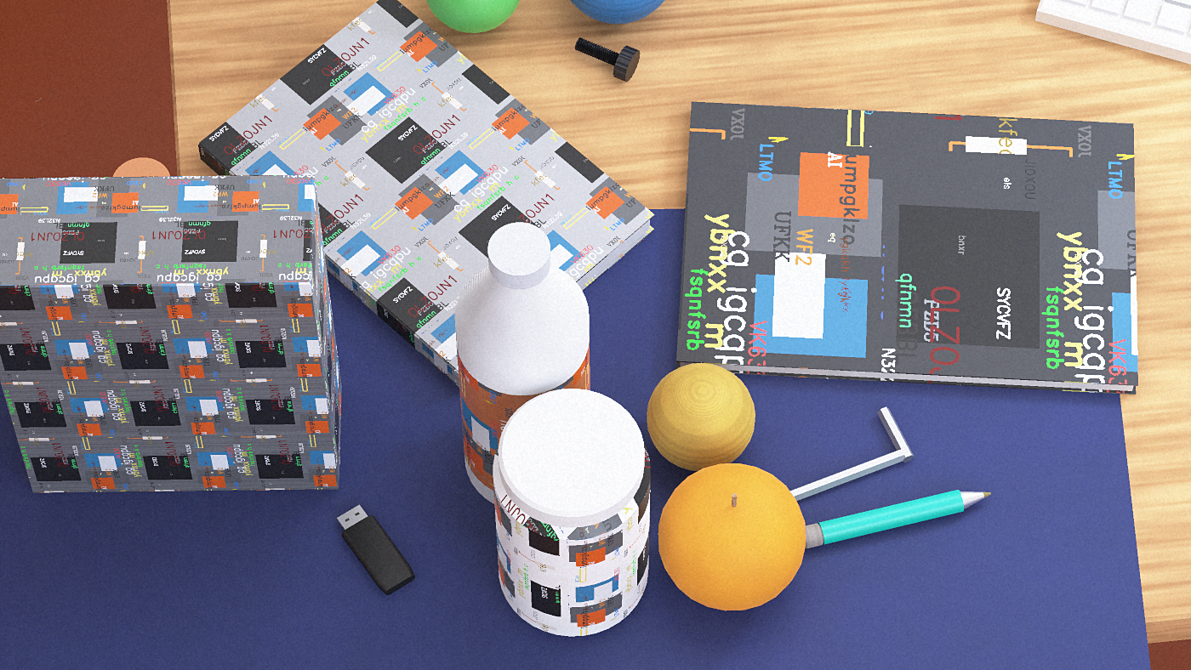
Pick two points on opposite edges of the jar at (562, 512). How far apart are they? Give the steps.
Actual size ≈ 7.6 cm
Opposite edges: (495, 512), (649, 512)
Size in pixels = 649 − 495 = 154 px
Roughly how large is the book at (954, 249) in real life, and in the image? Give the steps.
Actual size ≈ 24.5 cm
Opposite edges: (684, 236), (1135, 259)
Size in pixels = √((1135 − 684)² + (259 − 236)²) = 452 px
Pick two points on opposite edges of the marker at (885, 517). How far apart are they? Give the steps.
Actual size ≈ 10.1 cm
Opposite edges: (806, 537), (990, 493)
Size in pixels = √((990 − 806)² + (537 − 493)²) = 189 px
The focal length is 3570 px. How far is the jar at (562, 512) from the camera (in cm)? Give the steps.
Distance = focal length × actual size / size in pixels = 3570 × 7.6 / 154 = 176.2 cm
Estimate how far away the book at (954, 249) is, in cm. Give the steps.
Distance = focal length × actual size / size in pixels = 3570 × 24.5 / 452 = 193.5 cm
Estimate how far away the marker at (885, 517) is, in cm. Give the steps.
Distance = focal length × actual size / size in pixels = 3570 × 10.1 / 189 = 190.8 cm
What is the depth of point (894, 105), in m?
2.001
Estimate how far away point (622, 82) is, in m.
2.010
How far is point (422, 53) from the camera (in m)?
2.001
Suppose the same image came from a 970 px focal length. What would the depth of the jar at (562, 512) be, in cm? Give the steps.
Distance = focal length × actual size / size in pixels = 970 × 7.6 / 154 = 47.9 cm
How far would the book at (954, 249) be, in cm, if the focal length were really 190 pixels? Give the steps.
Distance = focal length × actual size / size in pixels = 190 × 24.5 / 452 = 10.3 cm
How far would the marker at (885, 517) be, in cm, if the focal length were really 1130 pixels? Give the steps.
Distance = focal length × actual size / size in pixels = 1130 × 10.1 / 189 = 60.4 cm
